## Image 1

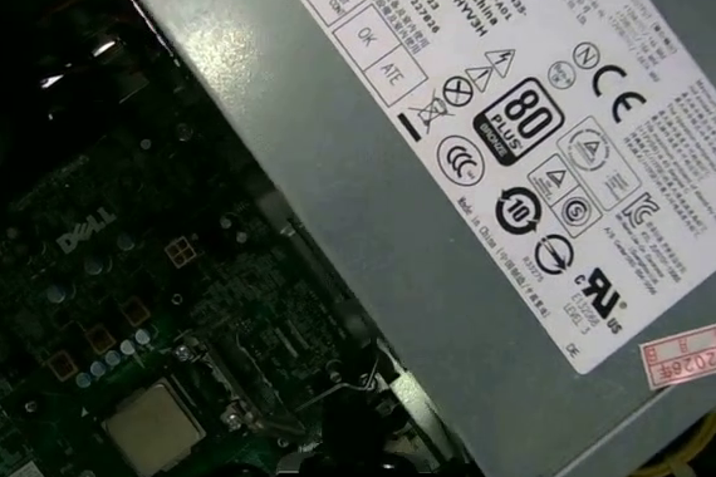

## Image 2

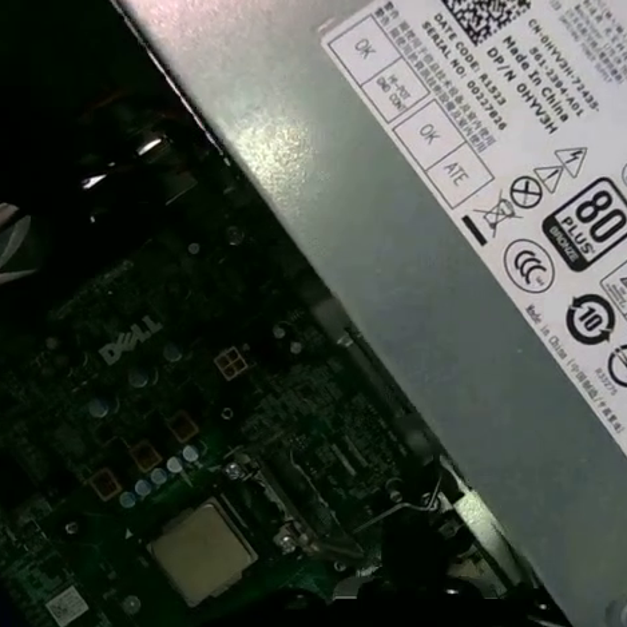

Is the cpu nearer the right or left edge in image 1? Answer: Left
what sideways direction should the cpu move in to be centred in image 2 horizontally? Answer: Right
